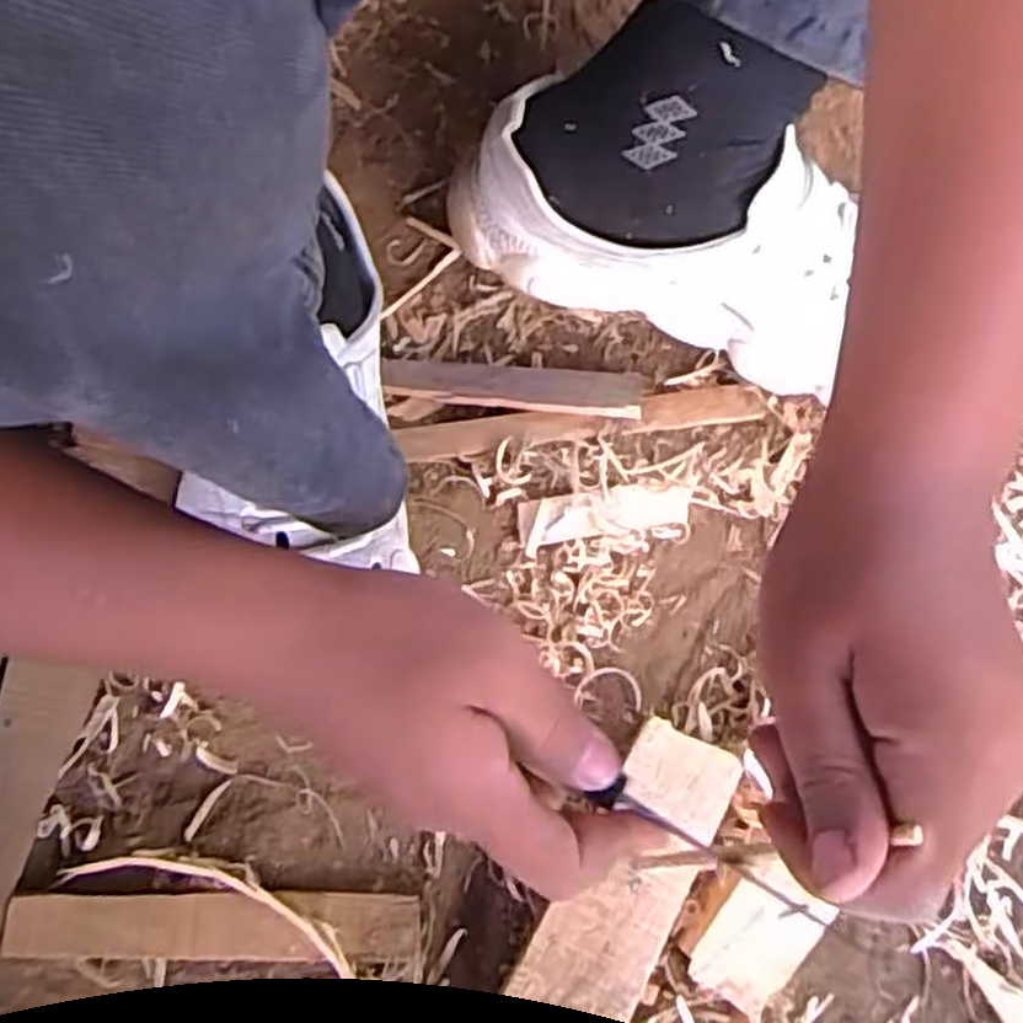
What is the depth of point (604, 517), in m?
0.48
